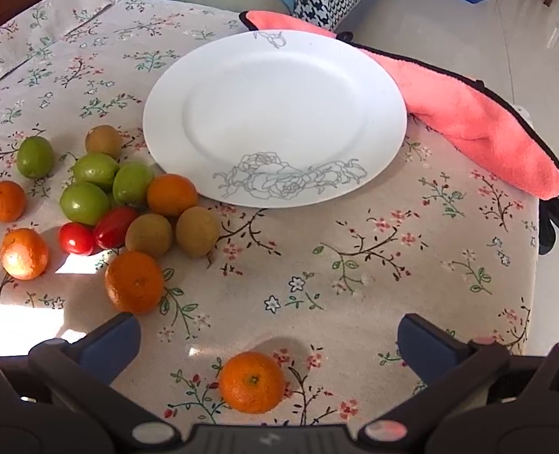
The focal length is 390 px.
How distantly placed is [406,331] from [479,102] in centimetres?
25.6

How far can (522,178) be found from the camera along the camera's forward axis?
0.939 ft

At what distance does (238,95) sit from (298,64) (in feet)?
0.219

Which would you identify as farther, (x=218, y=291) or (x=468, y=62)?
(x=468, y=62)

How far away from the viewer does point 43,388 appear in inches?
2.79

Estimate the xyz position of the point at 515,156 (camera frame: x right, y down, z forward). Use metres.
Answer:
(0.195, -0.058, 0.281)

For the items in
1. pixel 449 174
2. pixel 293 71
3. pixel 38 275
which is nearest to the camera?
pixel 38 275

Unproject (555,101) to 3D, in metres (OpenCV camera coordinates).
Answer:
(0.906, -0.406, 1.016)

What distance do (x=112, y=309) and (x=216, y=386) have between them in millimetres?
75

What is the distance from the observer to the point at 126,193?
23.7 cm

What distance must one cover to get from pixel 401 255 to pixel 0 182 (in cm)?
28.2

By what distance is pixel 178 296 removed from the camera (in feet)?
0.730

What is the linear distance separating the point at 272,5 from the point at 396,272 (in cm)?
36.1

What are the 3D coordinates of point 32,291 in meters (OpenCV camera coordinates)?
(-0.155, 0.041, 0.213)

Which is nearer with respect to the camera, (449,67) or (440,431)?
(440,431)

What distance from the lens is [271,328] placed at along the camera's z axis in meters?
0.218

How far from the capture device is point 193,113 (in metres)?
0.304

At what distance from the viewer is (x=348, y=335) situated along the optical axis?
8.63 inches

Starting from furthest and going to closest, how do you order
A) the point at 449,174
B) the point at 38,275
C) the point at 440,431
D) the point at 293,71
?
the point at 293,71 > the point at 449,174 > the point at 38,275 > the point at 440,431

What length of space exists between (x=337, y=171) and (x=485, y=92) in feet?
0.515

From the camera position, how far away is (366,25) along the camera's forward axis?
1.110m

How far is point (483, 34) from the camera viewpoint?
1.205 m

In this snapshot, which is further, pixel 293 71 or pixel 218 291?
pixel 293 71
